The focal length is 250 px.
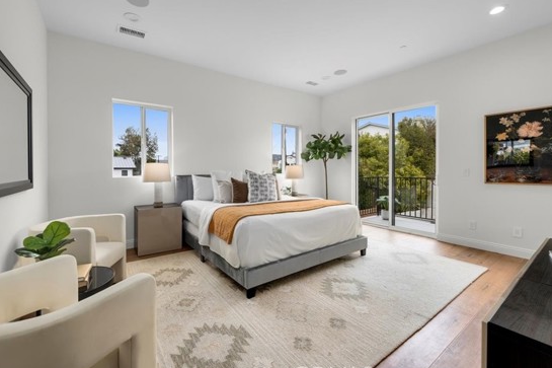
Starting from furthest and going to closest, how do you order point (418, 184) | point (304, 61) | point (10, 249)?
point (418, 184) → point (304, 61) → point (10, 249)

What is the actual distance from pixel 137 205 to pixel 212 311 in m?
2.40

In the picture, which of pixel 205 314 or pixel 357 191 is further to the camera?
pixel 357 191

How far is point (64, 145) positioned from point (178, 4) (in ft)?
7.66

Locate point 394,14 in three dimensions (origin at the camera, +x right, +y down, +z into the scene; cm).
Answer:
(133, -194, 289)

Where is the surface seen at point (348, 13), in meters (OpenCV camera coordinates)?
(0.82, -1.95, 2.85)

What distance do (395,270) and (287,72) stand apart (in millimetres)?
3609

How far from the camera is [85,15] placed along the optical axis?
8.78 ft

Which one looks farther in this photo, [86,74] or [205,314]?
[86,74]

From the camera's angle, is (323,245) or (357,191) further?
(357,191)

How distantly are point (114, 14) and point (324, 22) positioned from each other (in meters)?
2.47

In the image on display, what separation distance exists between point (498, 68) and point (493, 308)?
13.0ft

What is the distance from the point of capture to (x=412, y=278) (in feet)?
9.36

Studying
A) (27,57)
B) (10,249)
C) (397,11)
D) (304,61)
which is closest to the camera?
(10,249)

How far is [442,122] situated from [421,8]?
78.4 inches

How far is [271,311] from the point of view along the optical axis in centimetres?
213

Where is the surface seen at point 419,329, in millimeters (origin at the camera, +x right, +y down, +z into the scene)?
(1051, 1075, 1995)

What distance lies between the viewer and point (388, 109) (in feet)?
16.0

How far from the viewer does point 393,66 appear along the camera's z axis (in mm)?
4414

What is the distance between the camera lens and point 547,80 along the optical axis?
3323 millimetres

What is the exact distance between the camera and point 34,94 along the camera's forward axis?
229 cm

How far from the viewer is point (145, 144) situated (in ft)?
12.6

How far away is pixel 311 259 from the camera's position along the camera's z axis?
280 cm
